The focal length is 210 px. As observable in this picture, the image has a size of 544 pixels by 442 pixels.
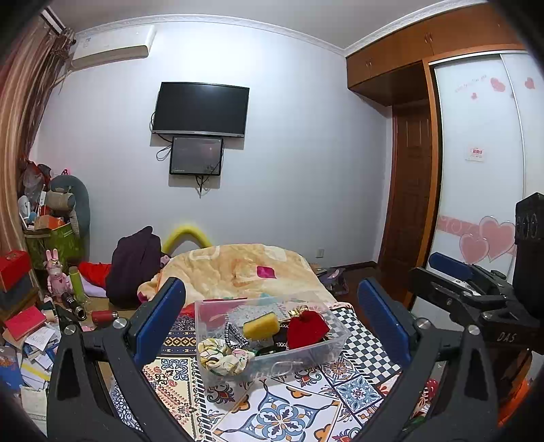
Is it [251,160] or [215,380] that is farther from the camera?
[251,160]

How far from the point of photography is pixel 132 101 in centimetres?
119.9

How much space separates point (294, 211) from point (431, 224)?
3.877ft

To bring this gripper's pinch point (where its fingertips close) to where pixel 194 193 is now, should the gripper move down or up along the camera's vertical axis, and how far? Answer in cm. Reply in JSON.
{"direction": "up", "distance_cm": 24.0}

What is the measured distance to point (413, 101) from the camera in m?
1.668

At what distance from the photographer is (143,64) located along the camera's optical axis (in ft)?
3.741

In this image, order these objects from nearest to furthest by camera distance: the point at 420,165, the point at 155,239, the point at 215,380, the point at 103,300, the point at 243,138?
the point at 215,380 → the point at 103,300 → the point at 155,239 → the point at 243,138 → the point at 420,165

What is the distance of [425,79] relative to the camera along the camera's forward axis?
3.770 feet

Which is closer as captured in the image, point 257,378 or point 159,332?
point 159,332

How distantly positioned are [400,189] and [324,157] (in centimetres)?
101.9

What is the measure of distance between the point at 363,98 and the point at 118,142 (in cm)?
249.9

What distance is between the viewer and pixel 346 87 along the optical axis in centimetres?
183.8

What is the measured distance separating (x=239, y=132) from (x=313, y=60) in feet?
3.835

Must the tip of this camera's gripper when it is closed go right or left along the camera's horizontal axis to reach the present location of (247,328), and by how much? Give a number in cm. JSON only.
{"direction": "left", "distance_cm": 4.4}

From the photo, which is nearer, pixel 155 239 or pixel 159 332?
pixel 159 332

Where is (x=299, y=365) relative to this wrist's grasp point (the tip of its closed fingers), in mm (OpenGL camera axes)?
(46, -212, -159)

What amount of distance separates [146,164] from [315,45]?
2039 mm

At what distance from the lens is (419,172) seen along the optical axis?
1.776 metres

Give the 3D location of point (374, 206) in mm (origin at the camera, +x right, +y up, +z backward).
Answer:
(1218, 161, -2272)

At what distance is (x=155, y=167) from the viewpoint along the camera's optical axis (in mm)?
1404

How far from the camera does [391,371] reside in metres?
0.271

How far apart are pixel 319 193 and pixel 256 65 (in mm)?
1348

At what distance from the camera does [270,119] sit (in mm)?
1646

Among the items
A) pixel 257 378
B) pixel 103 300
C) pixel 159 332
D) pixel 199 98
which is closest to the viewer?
pixel 159 332

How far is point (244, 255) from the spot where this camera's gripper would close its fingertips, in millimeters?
851

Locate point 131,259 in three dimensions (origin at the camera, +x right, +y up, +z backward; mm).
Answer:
(-635, -179, -779)

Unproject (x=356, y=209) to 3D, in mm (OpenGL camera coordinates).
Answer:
(926, 115, -2170)
